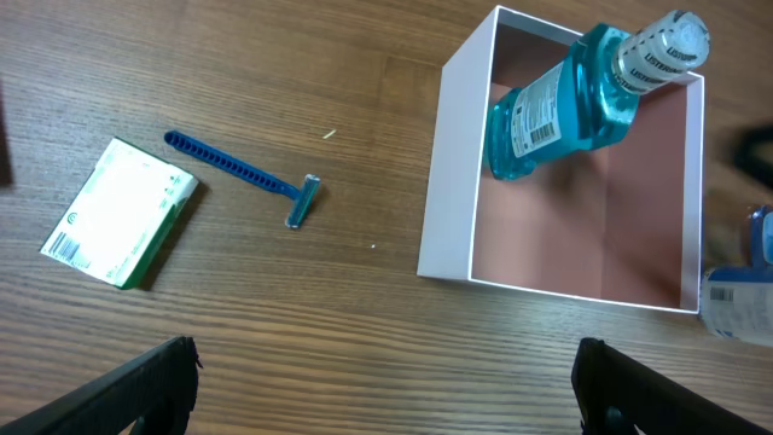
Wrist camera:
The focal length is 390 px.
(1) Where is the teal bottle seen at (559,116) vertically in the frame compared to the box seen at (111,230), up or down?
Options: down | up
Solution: up
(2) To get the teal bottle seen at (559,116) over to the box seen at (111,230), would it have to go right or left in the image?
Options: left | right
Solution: left
